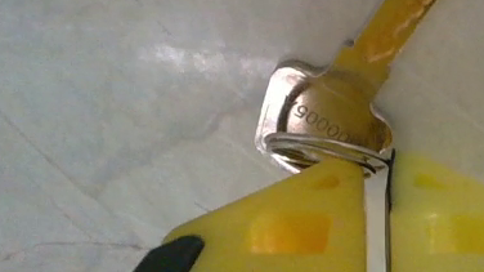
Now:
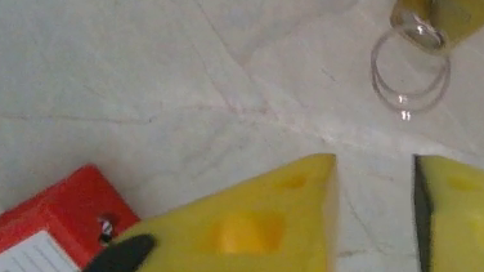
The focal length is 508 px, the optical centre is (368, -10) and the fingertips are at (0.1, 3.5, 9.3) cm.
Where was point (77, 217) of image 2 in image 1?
out of view
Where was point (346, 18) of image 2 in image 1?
[210, 146]
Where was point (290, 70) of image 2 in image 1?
[156, 203]
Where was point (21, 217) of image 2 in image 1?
out of view
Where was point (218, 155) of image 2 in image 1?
out of view
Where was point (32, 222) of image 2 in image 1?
out of view
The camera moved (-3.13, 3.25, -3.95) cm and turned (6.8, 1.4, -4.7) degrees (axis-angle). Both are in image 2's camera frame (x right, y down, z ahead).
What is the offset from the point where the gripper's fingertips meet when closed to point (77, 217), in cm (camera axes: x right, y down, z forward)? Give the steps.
Match in image 1: out of view, so can't triangulate
Depth by eye ≈ 14.6 cm
Right of the camera ≈ -8.5 cm
Down from the camera ≈ 6.6 cm
From the fingertips = (right, down, depth) - fingertips = (-8.5, 6.6, 14.6) - (0.1, 3.5, 9.3) = (-8.6, 3.1, 5.3) cm
Would closing now pinch that exact spot? no
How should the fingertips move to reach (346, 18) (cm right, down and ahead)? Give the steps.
Match in image 1: (210, 146)
Lens distortion: small
Corrected for the turn = (210, 146) rotated by (-6.8, -1.4, 4.7) degrees = (173, 201)
Disparity in y = 201 - 18 = 183 px
Pixels from centre = 201 - (-10) = 211 px
Depth = (focal length · move down - pixels from centre · move ahead) / disparity = (508 · 3.25 - 211 · (-3.95)) / 183 = (1651 - (-833.45)) / 183 = 2484.45 / 183 = 13.6 cm
Right of the camera = (x - centre x) · depth / focal length = (346 - 368) · 13.6 / 508 = -0.6 cm
Down from the camera = (y - centre y) · depth / focal length = (18 - (-10)) · 13.6 / 508 = 0.7 cm
From the fingertips = (right, down, depth) - fingertips = (-0.6, 0.7, 13.6) - (0.1, 3.5, 9.3) = (-0.7, -2.8, 4.3) cm
Would closing now pinch that exact spot? no
